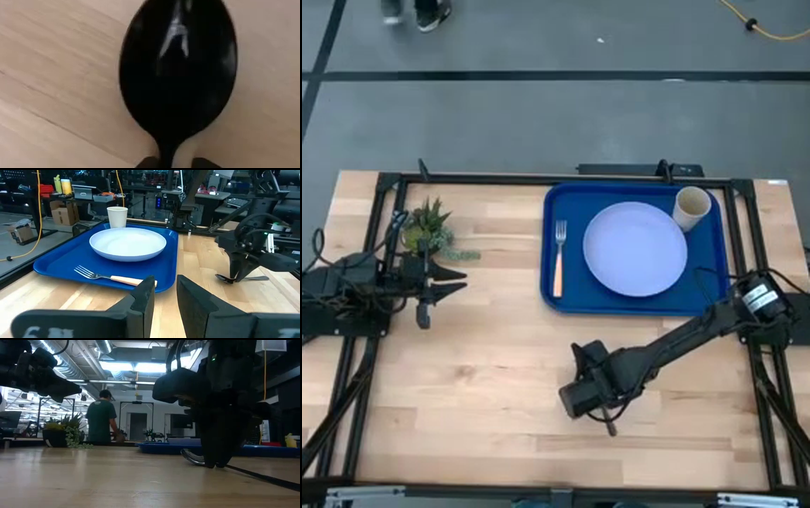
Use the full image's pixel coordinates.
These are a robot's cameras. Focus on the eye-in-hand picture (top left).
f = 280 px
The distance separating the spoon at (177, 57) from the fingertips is 44 millimetres.
